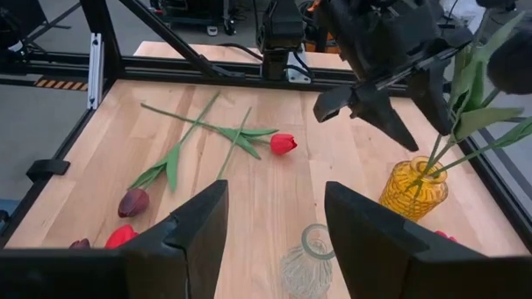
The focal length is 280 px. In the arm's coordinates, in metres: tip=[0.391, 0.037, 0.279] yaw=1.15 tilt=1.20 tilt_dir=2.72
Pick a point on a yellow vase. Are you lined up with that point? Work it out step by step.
Yellow vase: pixel (414, 189)
Spot straight below the gripper: below the image
Offset right in the image ≈ 0.206 m
Offset up in the image ≈ 0.170 m
Image right, in the arm's axes = (cos(yaw), sin(yaw)) = (cos(1.15), sin(1.15)) = (0.408, 0.913)
Image up, in the arm's axes = (-sin(yaw), cos(yaw)) = (-0.913, 0.408)
Move = offset right · image right + offset up · image up = 0.206 · (0.408, 0.913) + 0.170 · (-0.913, 0.408) = (-0.071, 0.257) m
New position = tip + move = (0.391, 0.037) + (-0.071, 0.257) = (0.320, 0.294) m
Distance to move = √((-0.071)² + 0.257²) = 0.267 m
Lined up (within 0.02 m)? 0.267 ≥ 0.02, so no
